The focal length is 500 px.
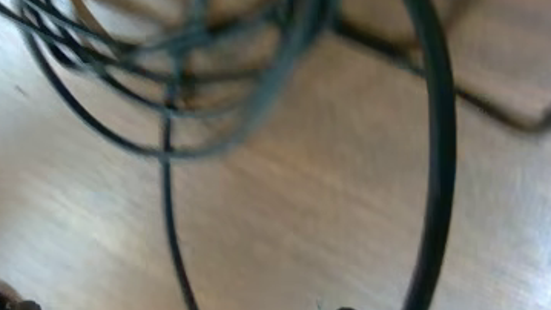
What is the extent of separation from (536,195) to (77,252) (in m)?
0.216

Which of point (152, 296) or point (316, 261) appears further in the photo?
point (152, 296)

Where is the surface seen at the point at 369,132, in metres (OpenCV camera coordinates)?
(0.025, -0.006, 0.146)

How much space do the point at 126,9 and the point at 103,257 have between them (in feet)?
0.475

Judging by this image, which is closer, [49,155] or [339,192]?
[339,192]

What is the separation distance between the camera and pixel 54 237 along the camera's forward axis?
0.262m

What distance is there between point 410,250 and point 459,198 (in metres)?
0.027

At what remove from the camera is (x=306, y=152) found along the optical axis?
159mm

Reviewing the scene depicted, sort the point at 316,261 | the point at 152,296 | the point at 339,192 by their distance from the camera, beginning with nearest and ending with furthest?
the point at 339,192 → the point at 316,261 → the point at 152,296

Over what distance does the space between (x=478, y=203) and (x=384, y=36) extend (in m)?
0.053

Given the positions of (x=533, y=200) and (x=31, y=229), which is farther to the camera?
(x=31, y=229)

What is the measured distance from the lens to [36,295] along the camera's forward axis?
0.319 m

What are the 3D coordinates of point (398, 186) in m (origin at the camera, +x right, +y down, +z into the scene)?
(0.035, 0.009, 0.153)

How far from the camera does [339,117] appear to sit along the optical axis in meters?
0.147

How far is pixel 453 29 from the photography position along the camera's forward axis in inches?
4.81

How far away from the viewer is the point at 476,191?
14.4 centimetres

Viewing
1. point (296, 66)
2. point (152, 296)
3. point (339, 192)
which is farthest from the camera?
point (152, 296)

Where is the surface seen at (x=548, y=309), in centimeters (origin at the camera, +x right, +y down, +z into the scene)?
(7.6, 4.4, 15.7)

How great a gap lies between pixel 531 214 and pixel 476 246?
19 millimetres

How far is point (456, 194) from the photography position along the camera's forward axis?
0.481 feet

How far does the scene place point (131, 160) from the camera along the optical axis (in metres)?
0.196

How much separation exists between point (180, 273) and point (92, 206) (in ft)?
0.172

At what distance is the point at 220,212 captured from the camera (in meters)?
0.192
